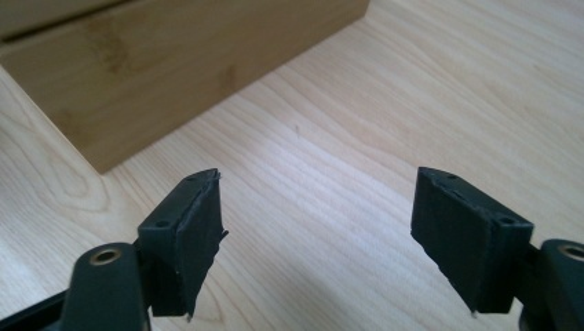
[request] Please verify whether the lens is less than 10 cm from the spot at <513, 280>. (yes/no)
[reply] yes
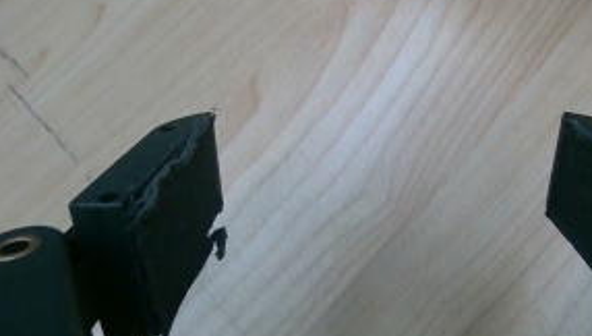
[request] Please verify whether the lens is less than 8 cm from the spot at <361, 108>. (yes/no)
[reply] no
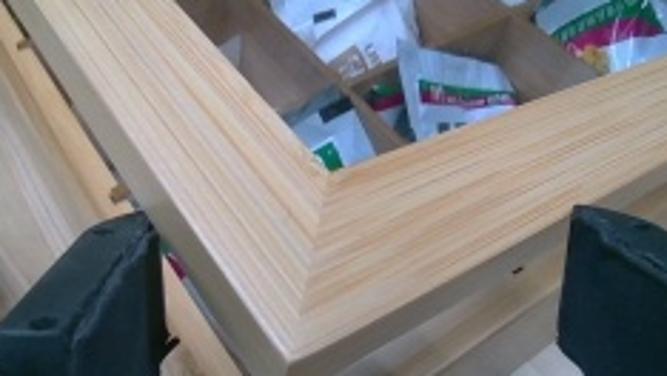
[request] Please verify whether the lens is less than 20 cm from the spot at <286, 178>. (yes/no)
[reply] yes
